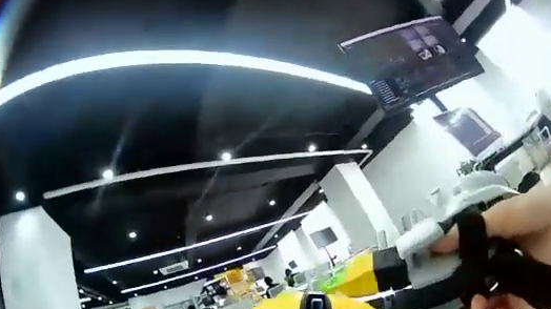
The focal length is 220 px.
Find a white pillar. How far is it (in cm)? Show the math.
Position in the image: (354, 202)
Opposite edges: (339, 218), (378, 197)
Size in pixels = √((378 - 339)² + (218 - 197)²) = 44 px
Real size ≈ 94.6 cm
Depth = focal length · real size / size in pixels = 220 · 94.6 / 44 = 473.0 cm
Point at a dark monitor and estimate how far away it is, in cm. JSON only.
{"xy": [411, 60], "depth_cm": 71.4}
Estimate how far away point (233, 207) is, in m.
4.48
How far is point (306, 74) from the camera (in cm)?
206.9
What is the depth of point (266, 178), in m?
4.18
